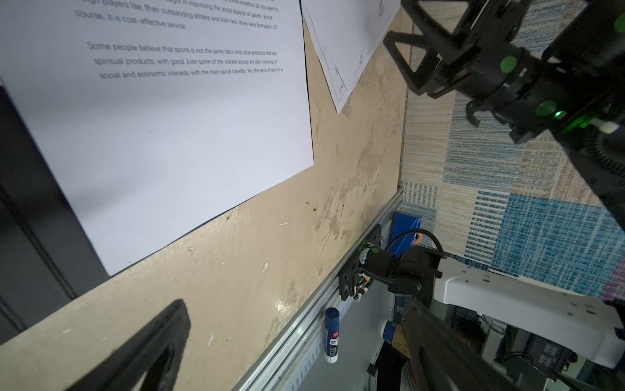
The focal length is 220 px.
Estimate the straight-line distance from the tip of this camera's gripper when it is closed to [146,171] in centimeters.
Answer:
12.5

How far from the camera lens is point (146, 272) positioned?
0.502 ft

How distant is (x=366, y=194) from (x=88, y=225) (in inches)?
16.20

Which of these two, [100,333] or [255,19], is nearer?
[100,333]

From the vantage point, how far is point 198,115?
6.21 inches

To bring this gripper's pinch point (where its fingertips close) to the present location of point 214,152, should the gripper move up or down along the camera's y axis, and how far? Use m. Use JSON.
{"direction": "up", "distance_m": 0.078}

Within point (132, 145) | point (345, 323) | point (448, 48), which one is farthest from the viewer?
point (345, 323)

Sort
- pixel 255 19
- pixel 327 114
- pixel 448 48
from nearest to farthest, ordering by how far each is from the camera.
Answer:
pixel 255 19 → pixel 448 48 → pixel 327 114

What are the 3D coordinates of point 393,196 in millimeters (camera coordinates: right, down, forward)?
(259, 18, 616)

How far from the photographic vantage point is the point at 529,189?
50.8cm

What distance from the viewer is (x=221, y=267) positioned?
20.2cm

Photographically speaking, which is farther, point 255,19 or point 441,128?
point 441,128

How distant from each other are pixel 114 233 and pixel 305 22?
24.2 cm

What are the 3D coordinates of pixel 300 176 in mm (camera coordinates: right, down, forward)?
(-2, -15, 270)

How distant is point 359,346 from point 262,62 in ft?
2.165

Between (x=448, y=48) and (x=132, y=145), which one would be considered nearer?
(x=132, y=145)

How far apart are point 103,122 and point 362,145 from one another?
357mm

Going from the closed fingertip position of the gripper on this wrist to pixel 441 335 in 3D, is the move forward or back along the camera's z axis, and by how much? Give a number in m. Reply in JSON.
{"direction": "back", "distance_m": 0.021}

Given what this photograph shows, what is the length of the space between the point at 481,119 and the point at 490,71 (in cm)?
36.1

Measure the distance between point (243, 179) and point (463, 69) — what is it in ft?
0.841

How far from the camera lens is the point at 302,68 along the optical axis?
0.762ft

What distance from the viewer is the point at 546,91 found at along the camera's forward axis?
9.05 inches

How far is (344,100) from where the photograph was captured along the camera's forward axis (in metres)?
0.318

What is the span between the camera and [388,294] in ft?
2.465

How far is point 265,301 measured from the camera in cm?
25.9

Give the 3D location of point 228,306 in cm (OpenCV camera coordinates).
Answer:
(-7.4, 10.8, 21.6)

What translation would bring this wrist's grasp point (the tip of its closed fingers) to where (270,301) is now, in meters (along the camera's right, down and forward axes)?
(-0.039, 0.077, 0.173)
